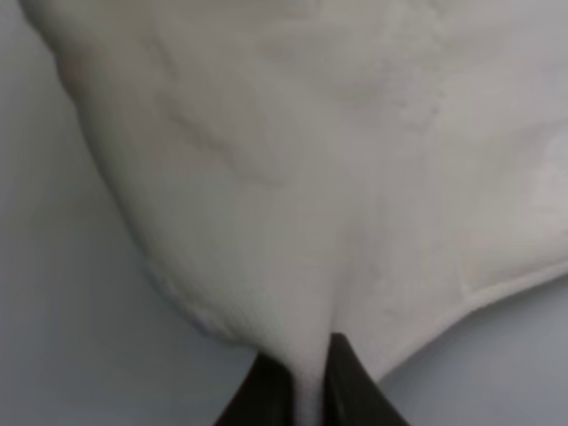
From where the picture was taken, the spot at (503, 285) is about 199 mm away.
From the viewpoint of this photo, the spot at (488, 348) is 211 mm away.
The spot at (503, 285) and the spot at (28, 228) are 170 mm apart.
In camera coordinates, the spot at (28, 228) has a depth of 190 mm.
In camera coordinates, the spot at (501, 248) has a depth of 200 mm.
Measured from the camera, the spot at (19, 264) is 193 mm away.
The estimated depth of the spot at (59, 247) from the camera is 192 mm.
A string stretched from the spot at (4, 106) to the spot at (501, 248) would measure 179 mm.
